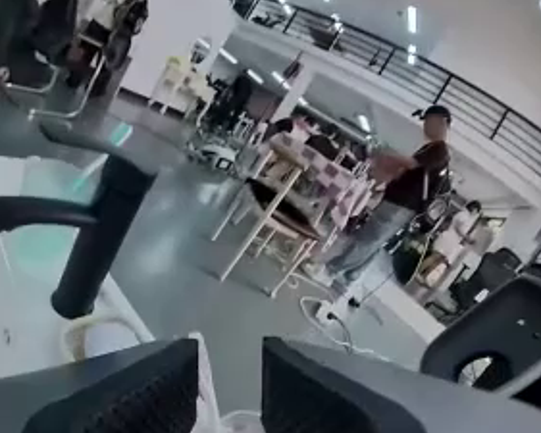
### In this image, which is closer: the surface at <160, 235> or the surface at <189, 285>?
surface at <189, 285>

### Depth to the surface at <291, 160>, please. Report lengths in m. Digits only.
1.21

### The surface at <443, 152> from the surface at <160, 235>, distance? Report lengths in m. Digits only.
1.87

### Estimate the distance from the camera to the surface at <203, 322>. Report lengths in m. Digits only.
1.04

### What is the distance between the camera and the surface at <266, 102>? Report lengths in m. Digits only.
5.99

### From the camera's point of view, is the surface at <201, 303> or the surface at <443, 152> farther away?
surface at <443, 152>

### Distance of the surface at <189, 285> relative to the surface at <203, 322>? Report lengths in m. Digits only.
0.20

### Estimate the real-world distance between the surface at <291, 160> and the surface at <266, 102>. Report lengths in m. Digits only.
5.27

